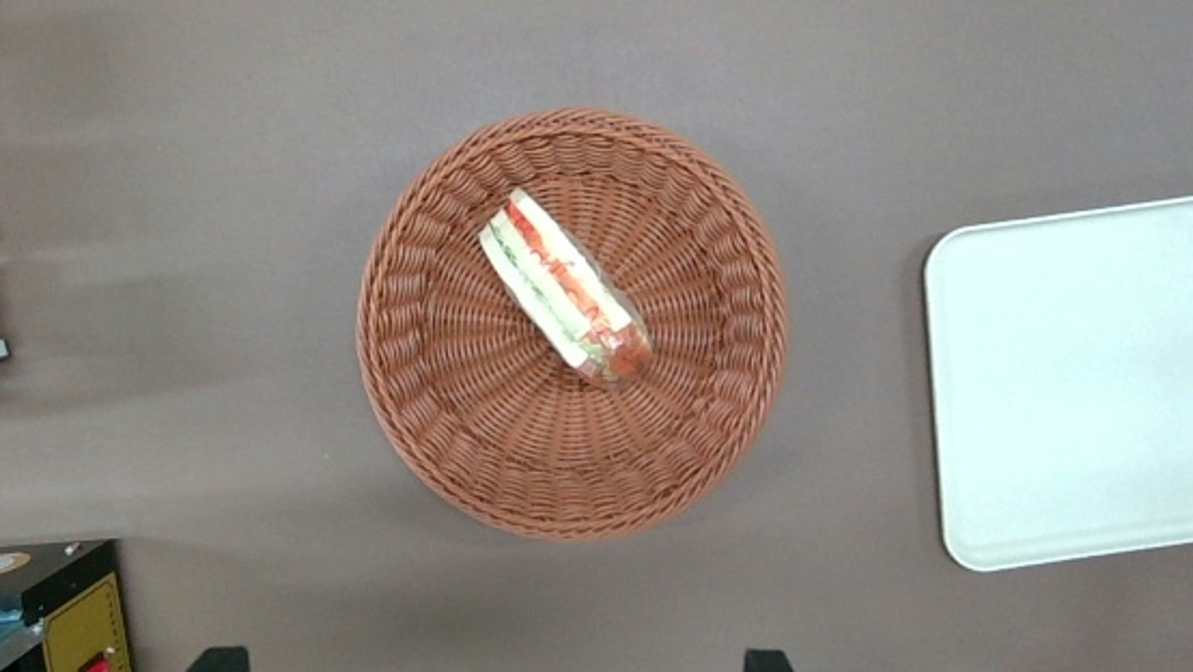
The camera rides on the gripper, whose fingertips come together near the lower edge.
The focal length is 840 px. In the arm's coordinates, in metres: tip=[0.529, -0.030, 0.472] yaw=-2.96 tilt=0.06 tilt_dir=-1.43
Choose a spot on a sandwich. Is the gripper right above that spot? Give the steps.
Sandwich: at (563, 285)
Where the gripper would land: (544, 398)
Offset right in the picture ≈ 0.014 m
Offset up in the picture ≈ 0.082 m
Picture right, in the arm's axes = (cos(yaw), sin(yaw)) = (cos(-2.96), sin(-2.96)) = (-0.984, -0.181)
Picture up, in the arm's axes = (-sin(yaw), cos(yaw)) = (0.181, -0.984)
Move = offset right × picture right + offset up × picture up = 0.014 × (-0.984, -0.181) + 0.082 × (0.181, -0.984) = (0.001, -0.083) m
Goal = tip + move = (0.529, -0.030) + (0.001, -0.083) = (0.530, -0.113) m
Length of the move = √(0.001² + (-0.083)²) = 0.083 m
Lined up (within 0.02 m)? 0.083 ≥ 0.02, so no
